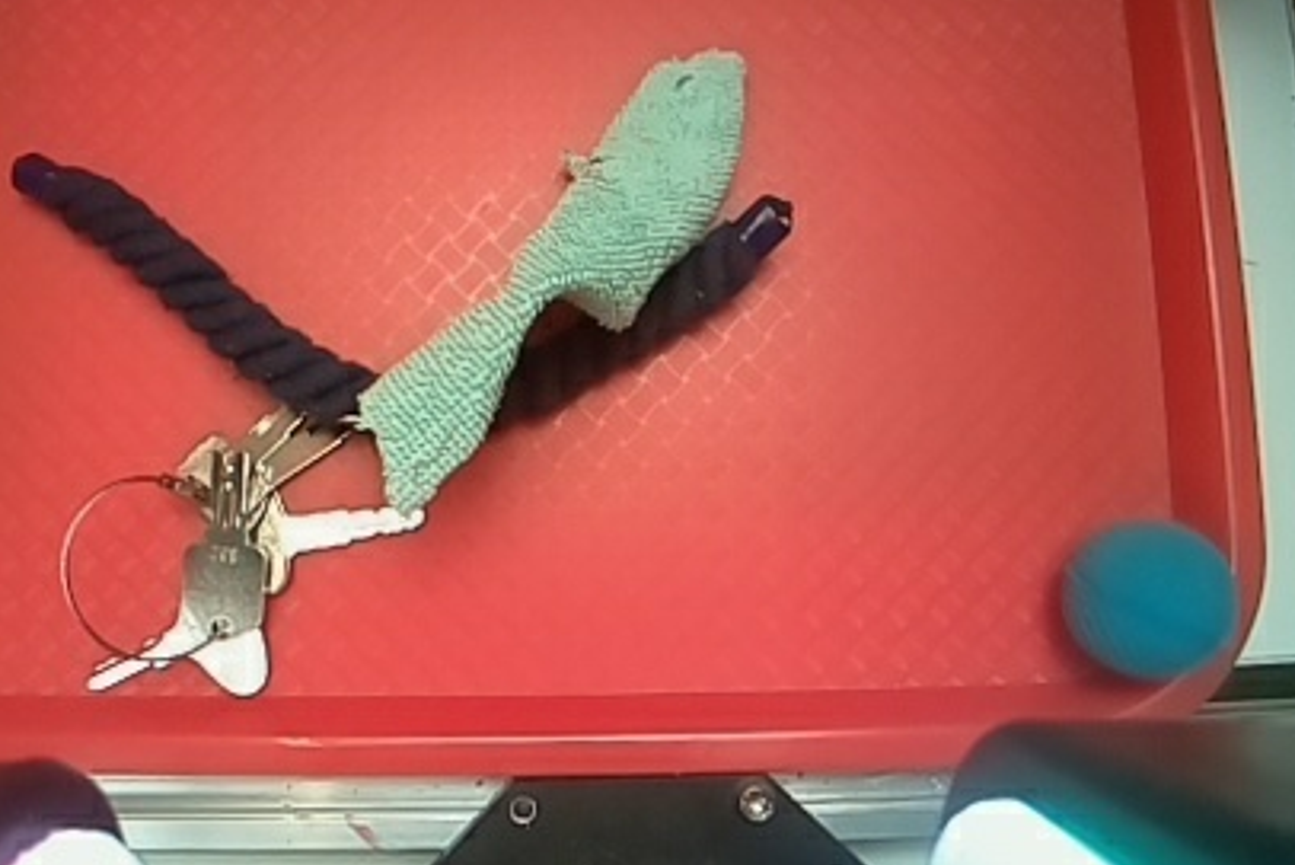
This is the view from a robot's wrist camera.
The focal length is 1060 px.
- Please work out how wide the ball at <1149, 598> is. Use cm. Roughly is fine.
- ~4 cm
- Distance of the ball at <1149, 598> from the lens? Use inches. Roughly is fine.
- ~10 in
